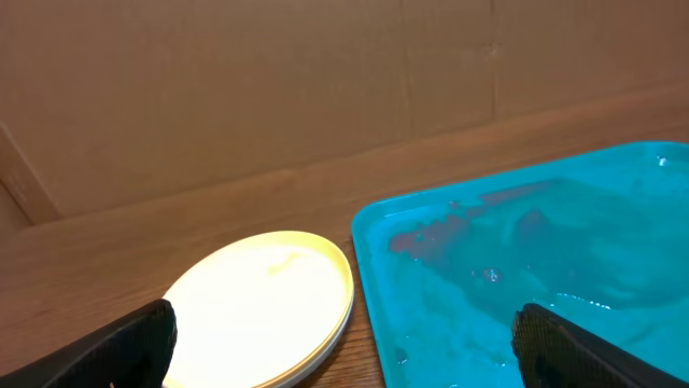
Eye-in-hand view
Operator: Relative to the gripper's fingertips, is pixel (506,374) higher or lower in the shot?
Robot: In the shot, pixel (506,374) appears lower than the gripper's fingertips.
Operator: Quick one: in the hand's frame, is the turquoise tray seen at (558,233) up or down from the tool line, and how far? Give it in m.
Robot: It's 0.113 metres down in the gripper's frame.
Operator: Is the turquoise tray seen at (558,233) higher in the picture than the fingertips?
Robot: Yes.
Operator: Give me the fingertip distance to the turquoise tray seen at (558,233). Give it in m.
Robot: My estimate: 0.326 metres.
